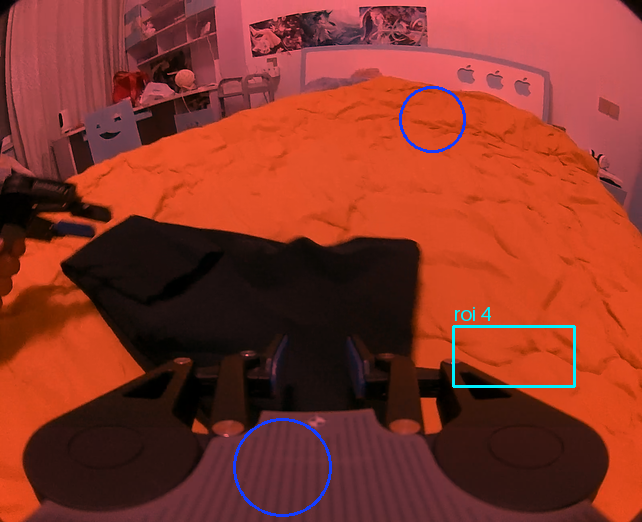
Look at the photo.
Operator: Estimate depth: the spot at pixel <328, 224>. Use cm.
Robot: Approximately 41.9 cm.
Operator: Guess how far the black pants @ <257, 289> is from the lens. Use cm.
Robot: Approximately 28.5 cm.
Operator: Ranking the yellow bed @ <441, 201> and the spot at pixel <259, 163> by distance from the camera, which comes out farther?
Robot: The spot at pixel <259, 163>.
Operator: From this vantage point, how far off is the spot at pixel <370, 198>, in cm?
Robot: Approximately 48.2 cm.
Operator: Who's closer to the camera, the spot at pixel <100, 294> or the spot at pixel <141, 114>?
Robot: The spot at pixel <100, 294>.
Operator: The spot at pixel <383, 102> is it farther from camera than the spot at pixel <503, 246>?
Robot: Yes.
